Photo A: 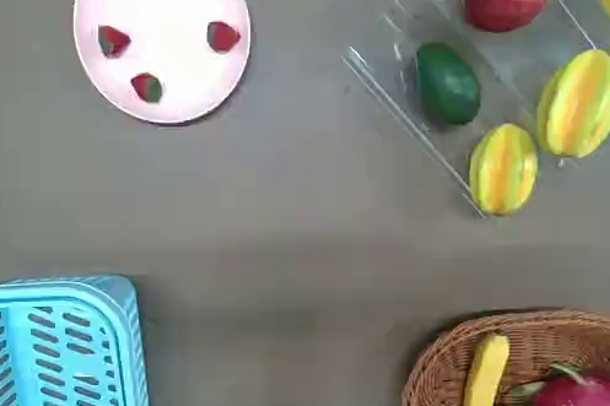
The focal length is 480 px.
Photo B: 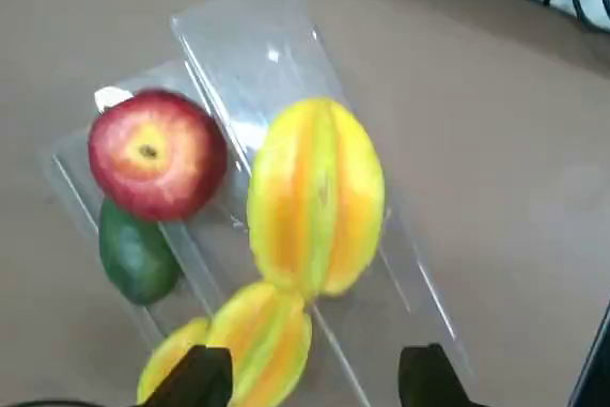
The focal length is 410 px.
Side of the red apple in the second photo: left.
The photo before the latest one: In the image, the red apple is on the right.
